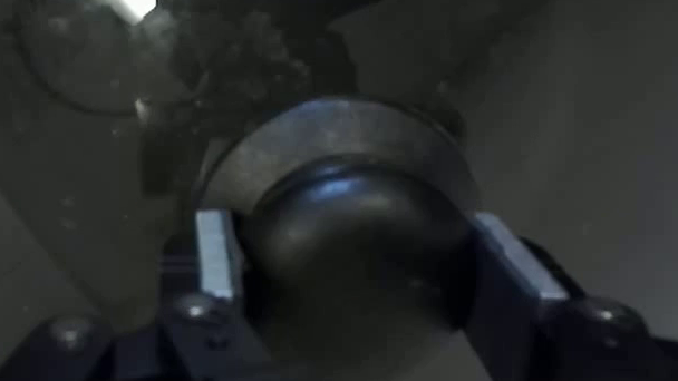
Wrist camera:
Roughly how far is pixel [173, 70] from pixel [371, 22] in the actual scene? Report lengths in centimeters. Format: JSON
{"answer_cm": 4.0}
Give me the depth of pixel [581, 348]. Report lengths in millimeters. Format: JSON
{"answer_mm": 124}
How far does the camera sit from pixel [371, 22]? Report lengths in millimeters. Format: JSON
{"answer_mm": 163}
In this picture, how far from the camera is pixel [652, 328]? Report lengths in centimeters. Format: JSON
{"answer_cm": 20.8}
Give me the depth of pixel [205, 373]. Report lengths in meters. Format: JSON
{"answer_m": 0.106}
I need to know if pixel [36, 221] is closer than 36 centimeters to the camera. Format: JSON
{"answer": true}
